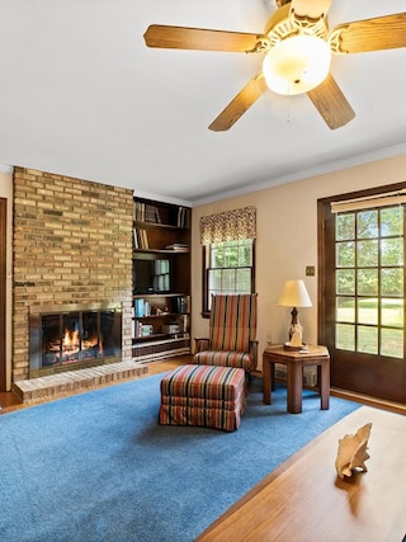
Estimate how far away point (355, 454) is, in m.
1.491
